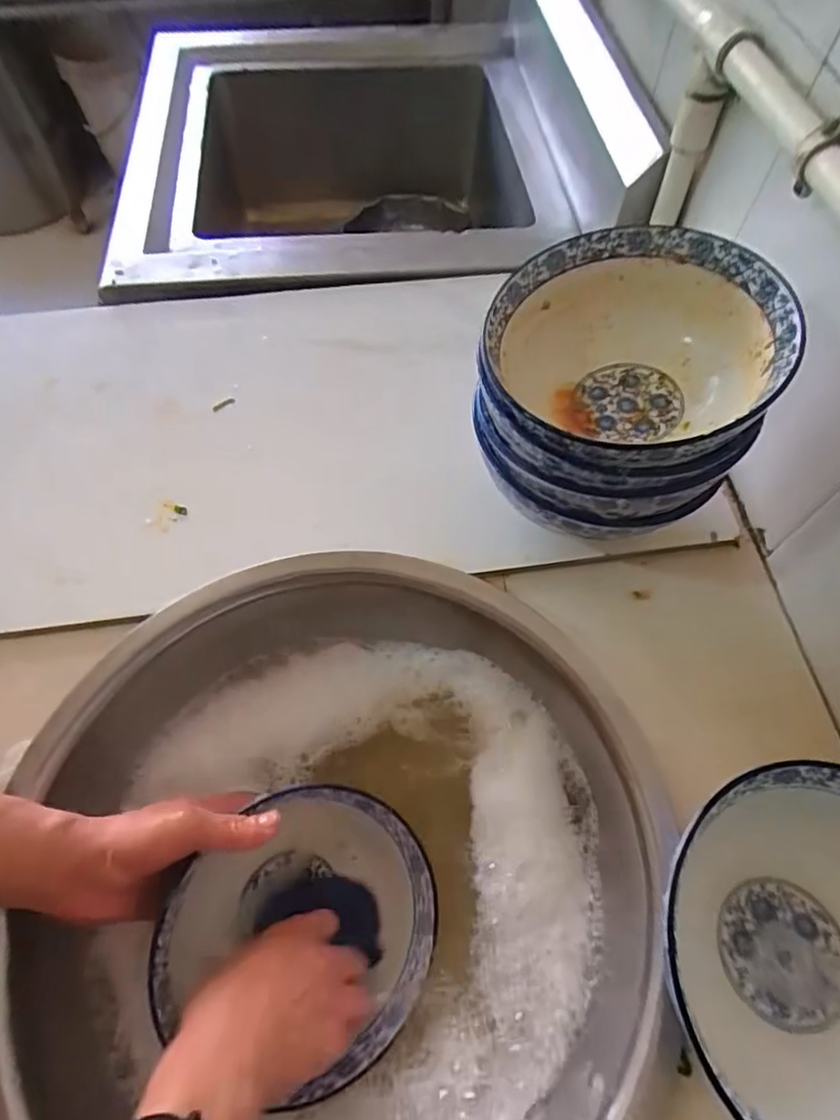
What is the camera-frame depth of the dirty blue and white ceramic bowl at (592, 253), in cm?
42.8
